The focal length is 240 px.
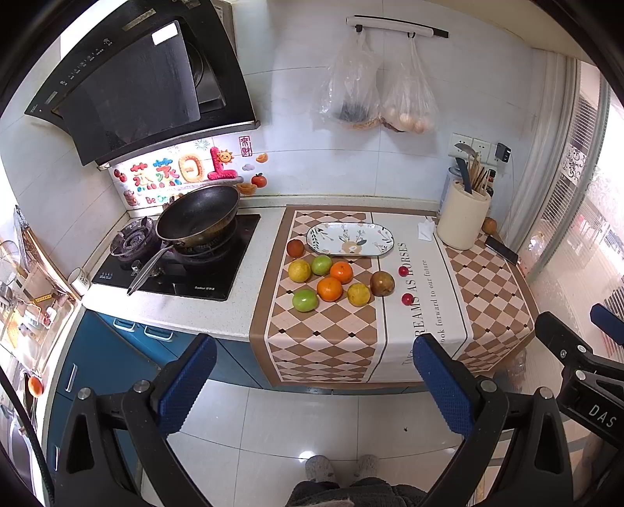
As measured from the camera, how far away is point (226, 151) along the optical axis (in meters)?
0.775

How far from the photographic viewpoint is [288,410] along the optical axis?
3.520 ft

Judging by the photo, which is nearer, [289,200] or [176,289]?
[176,289]

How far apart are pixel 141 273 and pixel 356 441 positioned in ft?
3.818

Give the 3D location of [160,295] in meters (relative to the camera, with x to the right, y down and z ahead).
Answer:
(-0.488, 0.097, 0.645)

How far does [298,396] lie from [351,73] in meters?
1.377

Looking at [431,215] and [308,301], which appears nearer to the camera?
[308,301]

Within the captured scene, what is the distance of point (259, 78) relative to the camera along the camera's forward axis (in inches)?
22.60

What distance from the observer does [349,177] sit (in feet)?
2.743

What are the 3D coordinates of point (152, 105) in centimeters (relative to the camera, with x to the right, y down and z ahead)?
(-45.4, -44.8, 44.3)

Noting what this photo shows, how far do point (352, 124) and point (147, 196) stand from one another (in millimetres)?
980

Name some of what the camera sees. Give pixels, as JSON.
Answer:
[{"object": "range hood", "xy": [148, 90]}]

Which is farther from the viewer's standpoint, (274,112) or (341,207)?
(341,207)

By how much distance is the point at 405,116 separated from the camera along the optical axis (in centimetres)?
55.2

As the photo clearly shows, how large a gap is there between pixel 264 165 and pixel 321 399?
1.133 meters

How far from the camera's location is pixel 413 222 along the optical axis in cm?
83.3

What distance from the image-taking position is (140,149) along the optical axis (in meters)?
0.617

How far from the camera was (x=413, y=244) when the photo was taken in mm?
752
